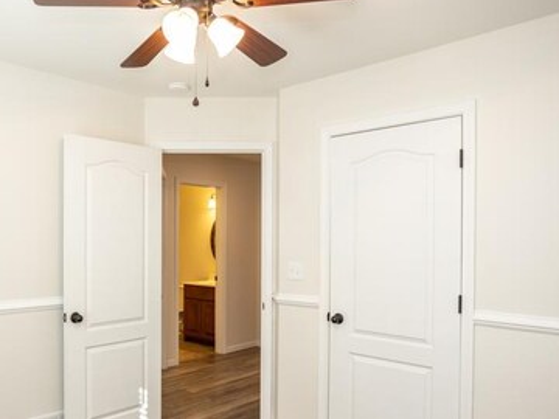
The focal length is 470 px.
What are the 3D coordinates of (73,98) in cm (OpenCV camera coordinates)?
(-137, -74, 302)

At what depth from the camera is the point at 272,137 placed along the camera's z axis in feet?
11.5

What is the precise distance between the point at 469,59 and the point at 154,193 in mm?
2057

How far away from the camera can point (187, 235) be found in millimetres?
7156

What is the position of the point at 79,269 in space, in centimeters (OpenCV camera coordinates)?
(-128, 38, 285)

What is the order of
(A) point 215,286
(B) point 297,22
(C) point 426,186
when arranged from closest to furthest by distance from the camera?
(B) point 297,22
(C) point 426,186
(A) point 215,286

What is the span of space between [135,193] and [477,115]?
2.09 metres

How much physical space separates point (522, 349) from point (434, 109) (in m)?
1.31

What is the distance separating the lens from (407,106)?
291 centimetres

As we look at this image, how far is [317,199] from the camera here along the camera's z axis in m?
3.22

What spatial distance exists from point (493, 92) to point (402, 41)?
52 cm

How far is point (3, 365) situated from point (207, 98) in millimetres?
2257

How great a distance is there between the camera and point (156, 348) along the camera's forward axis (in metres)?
3.29

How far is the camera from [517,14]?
2.49 meters

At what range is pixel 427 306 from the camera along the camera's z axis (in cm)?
278

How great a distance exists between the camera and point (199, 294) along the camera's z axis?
6.18 m

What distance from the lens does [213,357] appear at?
219 inches

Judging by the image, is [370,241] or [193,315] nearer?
[370,241]

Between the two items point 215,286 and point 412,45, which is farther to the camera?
point 215,286

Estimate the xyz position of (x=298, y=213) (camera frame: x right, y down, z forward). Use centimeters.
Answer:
(11, 3, 331)

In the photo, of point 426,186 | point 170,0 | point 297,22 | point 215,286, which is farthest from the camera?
point 215,286

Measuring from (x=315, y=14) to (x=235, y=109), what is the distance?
131cm

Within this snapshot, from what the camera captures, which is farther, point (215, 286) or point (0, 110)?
point (215, 286)
